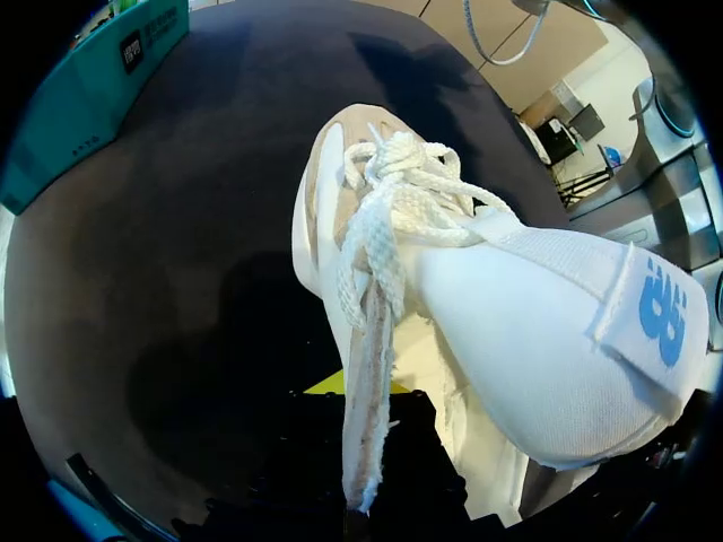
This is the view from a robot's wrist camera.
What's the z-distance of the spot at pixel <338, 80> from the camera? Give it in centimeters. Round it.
About 20 centimeters.
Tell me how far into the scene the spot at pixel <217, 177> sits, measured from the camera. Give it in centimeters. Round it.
About 15 centimeters.
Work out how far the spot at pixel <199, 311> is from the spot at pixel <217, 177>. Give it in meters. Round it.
About 0.10 meters.
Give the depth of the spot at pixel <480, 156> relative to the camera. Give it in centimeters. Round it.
About 24 centimeters.
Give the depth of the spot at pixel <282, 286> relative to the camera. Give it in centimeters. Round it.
About 15 centimeters.
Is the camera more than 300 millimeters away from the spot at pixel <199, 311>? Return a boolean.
False
